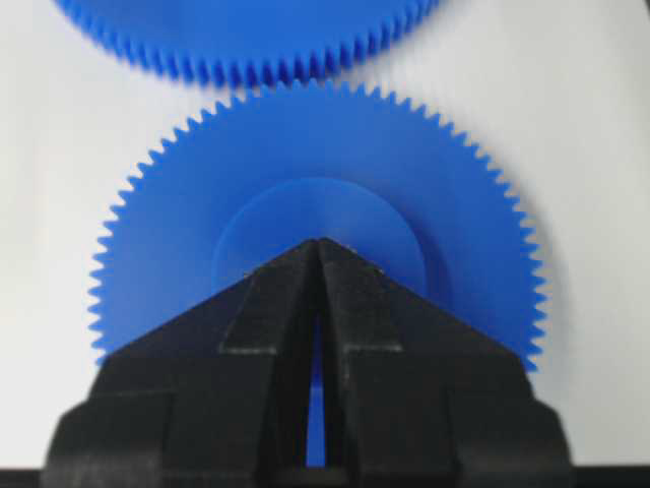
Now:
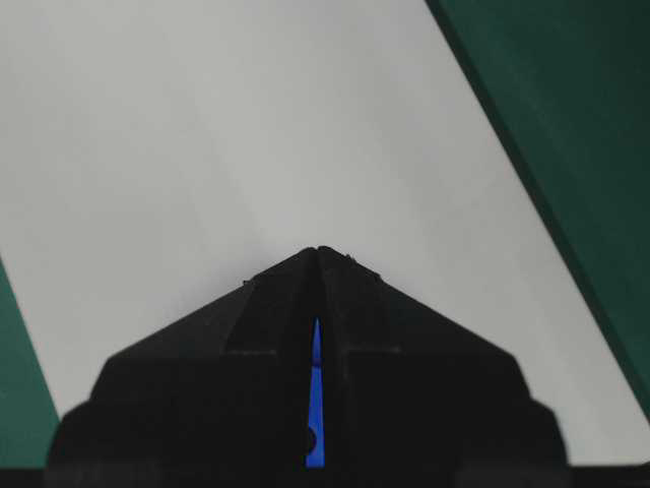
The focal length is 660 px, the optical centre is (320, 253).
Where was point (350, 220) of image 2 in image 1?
out of view
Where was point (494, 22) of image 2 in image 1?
out of view
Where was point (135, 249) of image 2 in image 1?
out of view
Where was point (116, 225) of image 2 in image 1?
out of view
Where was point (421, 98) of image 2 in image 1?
out of view
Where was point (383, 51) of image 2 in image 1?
out of view
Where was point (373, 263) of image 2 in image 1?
out of view
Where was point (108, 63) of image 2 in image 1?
out of view
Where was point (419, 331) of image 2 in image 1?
on the gripper
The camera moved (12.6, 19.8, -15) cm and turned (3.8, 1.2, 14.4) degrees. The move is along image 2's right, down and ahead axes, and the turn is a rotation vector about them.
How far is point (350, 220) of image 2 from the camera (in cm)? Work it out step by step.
Match in image 1: out of view, so can't triangulate
Depth by eye ≈ 29.6 cm
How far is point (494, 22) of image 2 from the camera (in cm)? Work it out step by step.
Match in image 1: out of view, so can't triangulate
Depth by eye ≈ 31.5 cm
